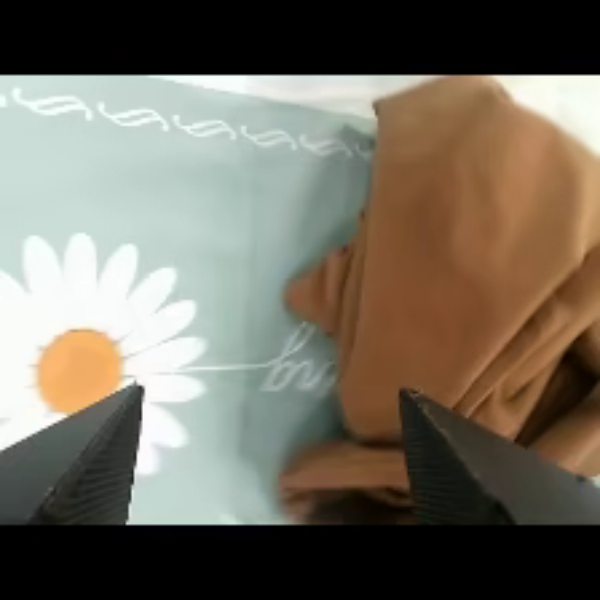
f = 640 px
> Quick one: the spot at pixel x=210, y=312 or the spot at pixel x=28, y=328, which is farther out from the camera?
the spot at pixel x=210, y=312
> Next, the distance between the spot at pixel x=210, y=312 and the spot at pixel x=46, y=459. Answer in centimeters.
approx. 23.0 cm
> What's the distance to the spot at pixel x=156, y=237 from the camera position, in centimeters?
approx. 29.9 cm
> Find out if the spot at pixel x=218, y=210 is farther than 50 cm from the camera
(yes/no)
no
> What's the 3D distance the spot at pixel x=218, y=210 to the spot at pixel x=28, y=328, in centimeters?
approx. 10.4 cm
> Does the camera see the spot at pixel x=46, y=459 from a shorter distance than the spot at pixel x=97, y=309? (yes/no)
yes
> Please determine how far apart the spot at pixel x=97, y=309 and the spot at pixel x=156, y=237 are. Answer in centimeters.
approx. 4.3 cm
